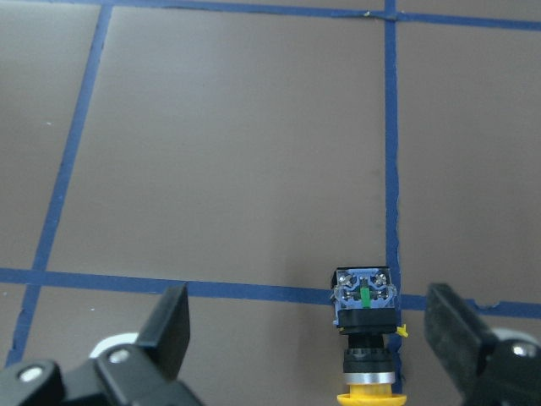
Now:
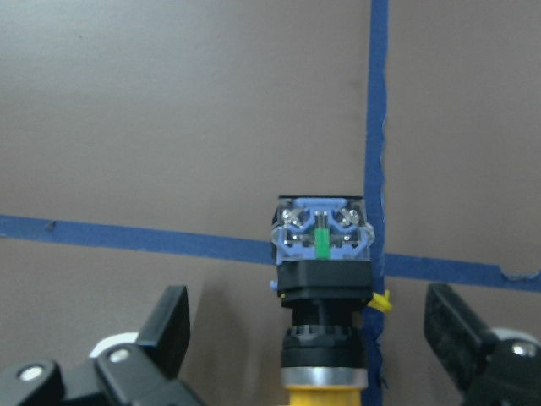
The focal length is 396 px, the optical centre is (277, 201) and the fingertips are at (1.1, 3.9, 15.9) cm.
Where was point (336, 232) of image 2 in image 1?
[373, 289]
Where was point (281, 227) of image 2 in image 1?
[340, 287]
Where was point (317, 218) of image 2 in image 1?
[361, 281]
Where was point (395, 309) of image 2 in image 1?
[409, 334]
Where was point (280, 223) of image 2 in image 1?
[339, 285]
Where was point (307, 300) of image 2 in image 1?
[358, 333]
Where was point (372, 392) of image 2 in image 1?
[396, 384]
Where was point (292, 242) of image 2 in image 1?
[347, 297]
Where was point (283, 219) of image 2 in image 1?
[340, 282]
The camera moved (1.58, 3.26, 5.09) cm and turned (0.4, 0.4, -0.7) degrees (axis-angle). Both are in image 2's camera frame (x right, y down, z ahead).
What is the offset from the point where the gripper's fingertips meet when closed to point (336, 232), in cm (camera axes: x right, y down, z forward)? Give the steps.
Same point in image 1: (373, 289)
Lens distortion: small
With the camera's turn undone = (373, 289) rotated by (-0.4, -0.4, 0.7) degrees = (369, 293)
Parallax in y = 293 - 232 = 61 px
Pixels from centre = 293 - 201 = 92 px
Depth = (focal length × move down - pixels from centre × move ahead) / parallax = (396 × 3.26 - 92 × 5.09) / 61 = (1290.96 - 468.28) / 61 = 822.68 / 61 = 13.5 cm
Right of the camera = (x - centre x) × depth / focal length = (336 - 277) × 13.5 / 396 = 2.0 cm
Down from the camera = (y - centre y) × depth / focal length = (232 - 201) × 13.5 / 396 = 1.1 cm
Offset = (right, down, depth) - fingertips = (2.0, 1.1, 13.5) - (1.1, 3.9, 15.9) = (0.9, -2.8, -2.4) cm
If I closed now, would that point be between the fingertips? no
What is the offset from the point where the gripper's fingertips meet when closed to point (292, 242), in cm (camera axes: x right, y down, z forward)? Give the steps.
Same point in image 1: (347, 297)
Lens distortion: small
With the camera's turn undone = (347, 297) rotated by (-0.4, -0.4, 0.7) degrees = (343, 301)
Parallax in y = 301 - 242 = 59 px
Pixels from centre = 301 - 201 = 100 px
Depth = (focal length × move down - pixels from centre × move ahead) / parallax = (396 × 3.26 - 100 × 5.09) / 59 = (1290.96 - 509) / 59 = 781.96 / 59 = 13.3 cm
Right of the camera = (x - centre x) × depth / focal length = (292 - 277) × 13.3 / 396 = 0.5 cm
Down from the camera = (y - centre y) × depth / focal length = (242 - 201) × 13.3 / 396 = 1.4 cm
Offset = (right, down, depth) - fingertips = (0.5, 1.4, 13.3) - (1.1, 3.9, 15.9) = (-0.6, -2.5, -2.6) cm
If I closed now, would that point be between the fingertips? no
